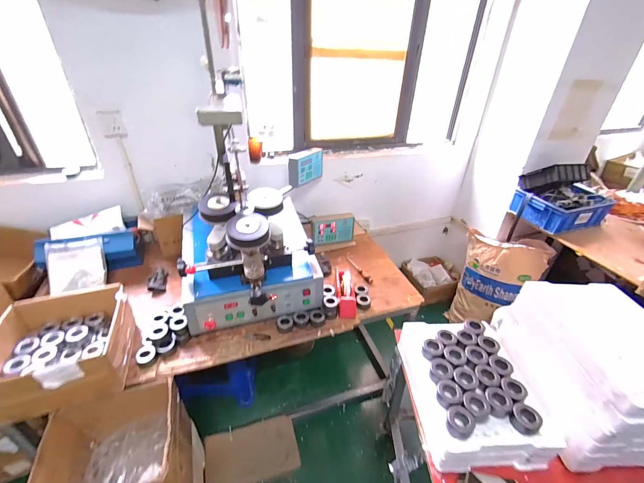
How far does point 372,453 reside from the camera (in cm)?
132.7

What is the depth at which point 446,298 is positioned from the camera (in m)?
1.99

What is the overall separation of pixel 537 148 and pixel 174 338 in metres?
1.87

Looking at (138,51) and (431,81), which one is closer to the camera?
(138,51)

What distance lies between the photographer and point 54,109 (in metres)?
1.49

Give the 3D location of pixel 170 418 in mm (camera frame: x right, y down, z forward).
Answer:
(-442, 517, 880)

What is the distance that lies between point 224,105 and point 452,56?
146.7 centimetres

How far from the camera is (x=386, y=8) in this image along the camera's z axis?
1.45m

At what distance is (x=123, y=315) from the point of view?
39.42 inches

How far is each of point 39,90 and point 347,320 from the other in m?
1.76

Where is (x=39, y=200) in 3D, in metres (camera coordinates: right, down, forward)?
(-1.244, -0.181, 1.328)

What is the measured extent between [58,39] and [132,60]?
0.22 m

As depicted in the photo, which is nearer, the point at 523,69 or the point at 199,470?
the point at 199,470

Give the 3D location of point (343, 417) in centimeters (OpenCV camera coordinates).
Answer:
(10.4, 85.0, 145.6)

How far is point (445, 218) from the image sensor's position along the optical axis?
2128mm

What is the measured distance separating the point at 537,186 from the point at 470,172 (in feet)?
1.59

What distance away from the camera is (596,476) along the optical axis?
74.2 centimetres

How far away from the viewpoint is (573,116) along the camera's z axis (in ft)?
4.89

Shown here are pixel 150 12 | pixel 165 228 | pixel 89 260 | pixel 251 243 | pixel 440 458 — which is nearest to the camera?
pixel 440 458

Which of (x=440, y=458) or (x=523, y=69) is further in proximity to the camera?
(x=523, y=69)

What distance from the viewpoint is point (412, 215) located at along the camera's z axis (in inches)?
80.55

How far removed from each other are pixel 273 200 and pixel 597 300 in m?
1.01

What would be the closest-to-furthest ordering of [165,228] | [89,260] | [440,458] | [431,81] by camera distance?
1. [440,458]
2. [89,260]
3. [165,228]
4. [431,81]
